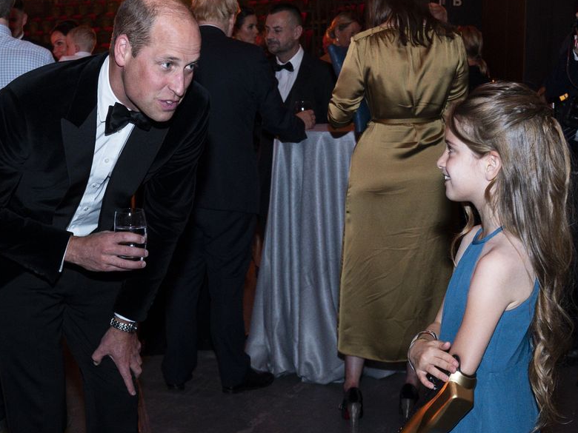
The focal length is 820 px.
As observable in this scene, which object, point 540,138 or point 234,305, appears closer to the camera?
point 540,138

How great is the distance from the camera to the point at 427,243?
140 inches

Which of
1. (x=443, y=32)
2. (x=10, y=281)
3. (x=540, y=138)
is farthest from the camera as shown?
(x=443, y=32)

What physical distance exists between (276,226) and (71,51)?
2.24 meters

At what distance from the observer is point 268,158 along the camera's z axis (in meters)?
4.82

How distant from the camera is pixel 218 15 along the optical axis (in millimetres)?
3702

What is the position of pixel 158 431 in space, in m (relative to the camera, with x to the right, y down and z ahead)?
(-0.54, 0.89, 3.39)

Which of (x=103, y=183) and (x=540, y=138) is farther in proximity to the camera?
(x=103, y=183)

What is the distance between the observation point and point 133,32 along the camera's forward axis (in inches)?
76.7

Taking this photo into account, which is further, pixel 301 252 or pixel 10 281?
pixel 301 252

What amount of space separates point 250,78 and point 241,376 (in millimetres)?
1374

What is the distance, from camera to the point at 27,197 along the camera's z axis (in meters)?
2.13

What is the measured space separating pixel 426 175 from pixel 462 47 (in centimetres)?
56

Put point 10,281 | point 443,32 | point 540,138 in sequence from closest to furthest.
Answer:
point 540,138
point 10,281
point 443,32

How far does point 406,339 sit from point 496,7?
6930 mm

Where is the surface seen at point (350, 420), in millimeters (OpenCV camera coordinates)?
(262, 874, 3503)

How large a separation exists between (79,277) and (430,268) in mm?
1804

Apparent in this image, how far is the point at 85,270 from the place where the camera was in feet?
7.37

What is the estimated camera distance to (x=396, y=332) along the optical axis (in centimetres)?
363

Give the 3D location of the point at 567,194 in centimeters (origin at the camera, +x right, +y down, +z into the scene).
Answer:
(62, -5, 181)

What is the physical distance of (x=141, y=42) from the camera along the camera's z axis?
1944mm

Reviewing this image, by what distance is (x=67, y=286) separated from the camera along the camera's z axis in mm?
2228

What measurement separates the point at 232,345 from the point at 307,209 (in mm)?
736
